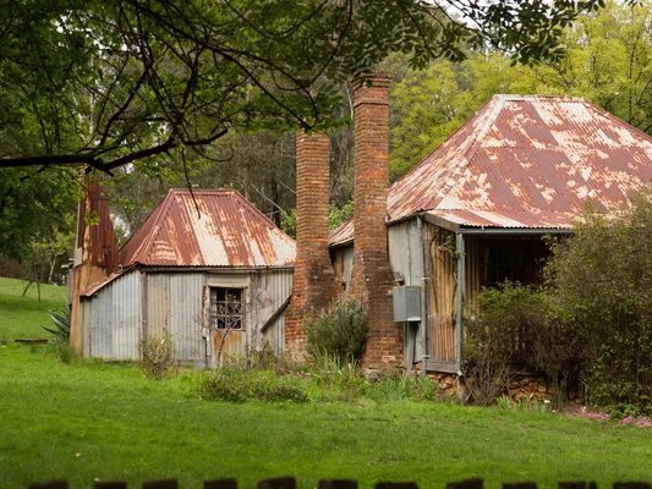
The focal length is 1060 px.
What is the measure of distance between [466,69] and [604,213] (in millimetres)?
32280

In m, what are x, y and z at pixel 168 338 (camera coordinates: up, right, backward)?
(-2.01, -3.39, -22.70)

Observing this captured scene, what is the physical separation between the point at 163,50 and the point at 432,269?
31.2 ft

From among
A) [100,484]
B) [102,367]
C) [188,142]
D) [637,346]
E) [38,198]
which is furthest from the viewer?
[38,198]

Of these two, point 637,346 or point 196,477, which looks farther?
point 637,346

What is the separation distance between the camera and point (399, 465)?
10536mm

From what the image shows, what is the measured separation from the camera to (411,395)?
18.7 m

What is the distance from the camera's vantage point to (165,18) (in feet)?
33.2

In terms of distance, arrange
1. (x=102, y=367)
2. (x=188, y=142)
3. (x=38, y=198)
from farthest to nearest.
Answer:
(x=38, y=198) → (x=102, y=367) → (x=188, y=142)

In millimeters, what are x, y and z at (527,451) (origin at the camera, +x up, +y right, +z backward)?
(-2363, 2300, -12062)

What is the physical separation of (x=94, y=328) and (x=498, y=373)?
10964 mm

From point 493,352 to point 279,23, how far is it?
346 inches

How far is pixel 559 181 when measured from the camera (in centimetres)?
2012

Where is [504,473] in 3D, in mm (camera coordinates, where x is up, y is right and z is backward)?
(-2191, 1706, -10113)

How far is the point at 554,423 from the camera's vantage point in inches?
594

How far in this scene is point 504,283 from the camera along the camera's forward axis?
18.3 m

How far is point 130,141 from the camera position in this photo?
11.8m

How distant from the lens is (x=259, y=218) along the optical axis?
27130 millimetres

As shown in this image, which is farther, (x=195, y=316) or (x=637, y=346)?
(x=195, y=316)

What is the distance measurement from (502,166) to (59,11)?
12.0 m

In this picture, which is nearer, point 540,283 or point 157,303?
point 540,283

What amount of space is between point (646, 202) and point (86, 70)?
843 cm

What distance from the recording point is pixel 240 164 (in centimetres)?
4488
